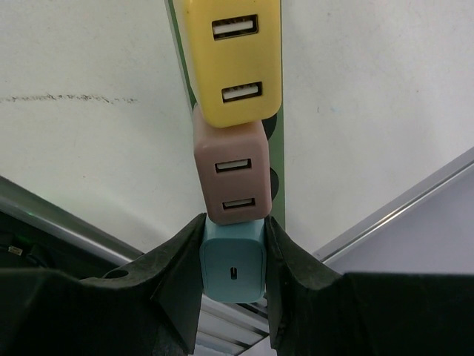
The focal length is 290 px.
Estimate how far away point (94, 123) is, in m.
0.158
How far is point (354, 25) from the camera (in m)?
0.163
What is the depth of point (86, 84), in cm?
14.4
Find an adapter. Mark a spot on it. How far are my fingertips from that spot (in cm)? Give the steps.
Where the fingertips would meet: pixel (232, 212), depth ≈ 14.9 cm
Adapter: pixel (231, 155), depth ≈ 10.0 cm
Ahead = object depth − fingertip depth = 10.0 − 14.9 = -4.9 cm
Right of the fingertips ≈ 0.1 cm
Down from the fingertips ≈ -2.6 cm
Total distance = √(ahead² + right² + down²) = √((-4.9)² + 0.1² + (-2.6)²) = 5.5 cm
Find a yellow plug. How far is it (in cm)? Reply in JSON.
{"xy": [231, 37], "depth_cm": 7.7}
